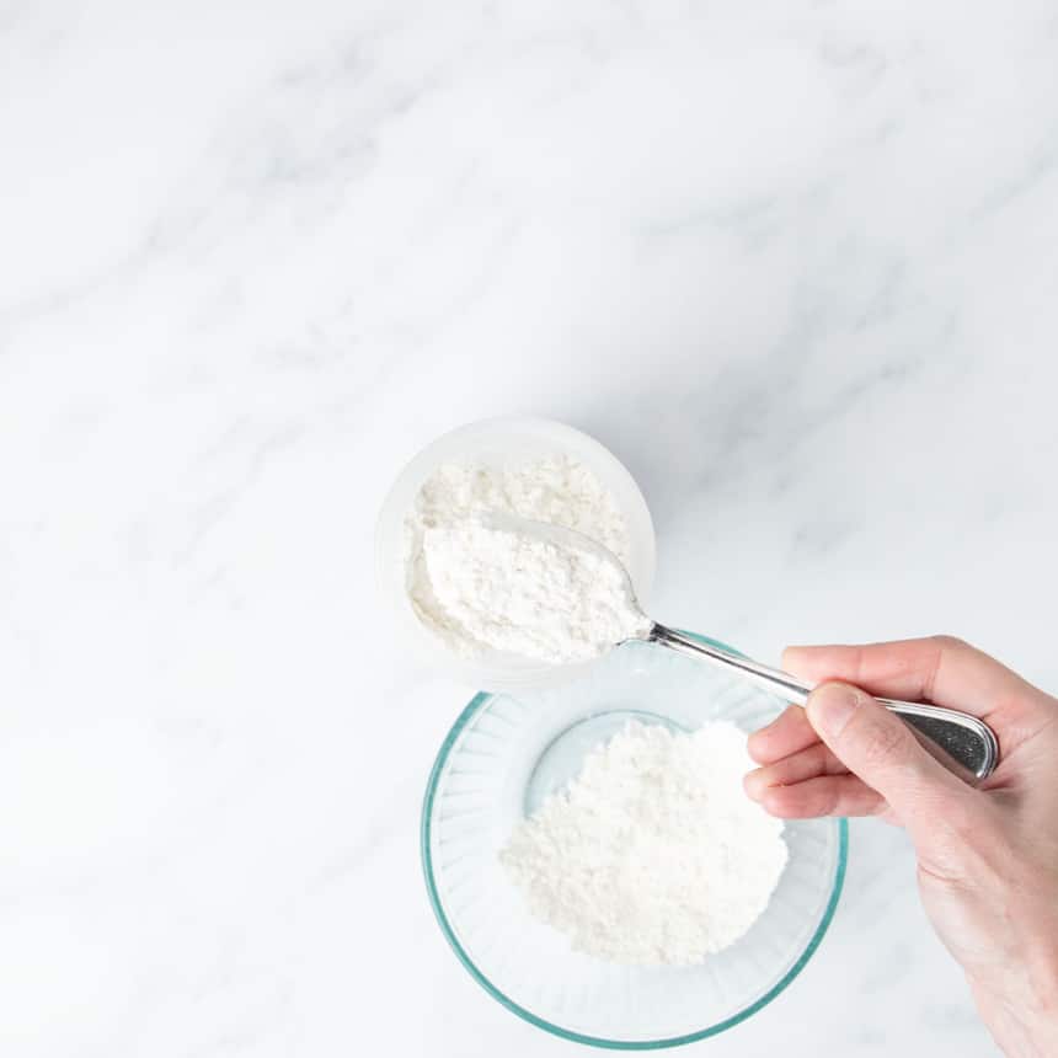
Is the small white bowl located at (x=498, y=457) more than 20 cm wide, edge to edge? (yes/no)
no

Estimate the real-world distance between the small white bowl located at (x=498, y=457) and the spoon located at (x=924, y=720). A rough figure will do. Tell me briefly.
Roughly 18 cm.

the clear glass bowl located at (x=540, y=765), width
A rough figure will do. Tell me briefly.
I'd put it at 16 cm.

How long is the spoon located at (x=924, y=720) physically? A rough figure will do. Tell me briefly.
Looks like 19 cm.

